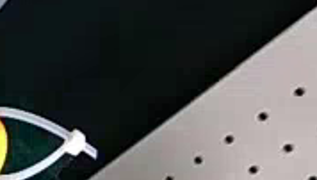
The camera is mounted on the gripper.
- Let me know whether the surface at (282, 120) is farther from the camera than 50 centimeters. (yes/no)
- No.
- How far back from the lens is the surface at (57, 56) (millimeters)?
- It's about 348 millimeters away.
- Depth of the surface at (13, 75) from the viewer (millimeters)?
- It's roughly 360 millimeters from the lens.
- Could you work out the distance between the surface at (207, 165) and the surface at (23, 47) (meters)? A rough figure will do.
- About 0.20 meters, straight-line.
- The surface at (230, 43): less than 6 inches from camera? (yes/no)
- No.
